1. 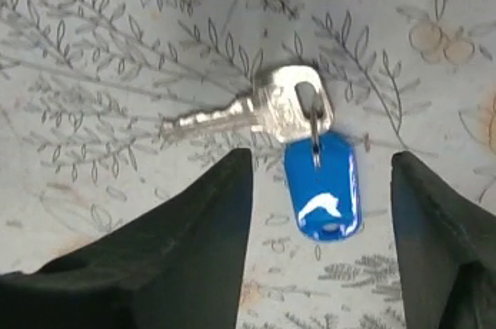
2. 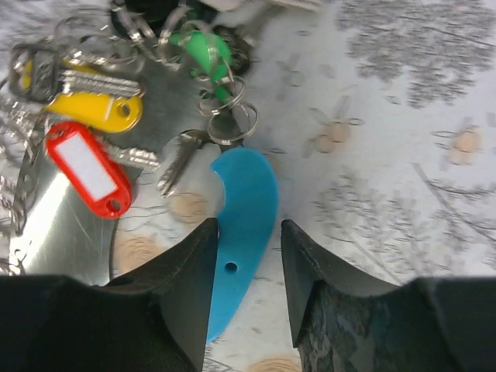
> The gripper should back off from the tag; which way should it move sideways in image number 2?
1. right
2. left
1. right
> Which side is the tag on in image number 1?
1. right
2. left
1. right
